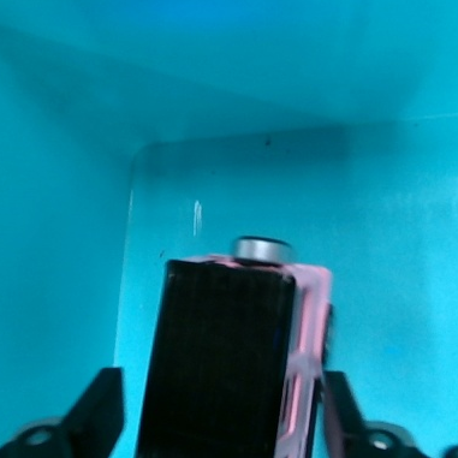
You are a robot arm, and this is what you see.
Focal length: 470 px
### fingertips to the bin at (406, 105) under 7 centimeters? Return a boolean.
false

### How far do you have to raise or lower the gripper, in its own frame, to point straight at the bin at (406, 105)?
10.2 centimeters up

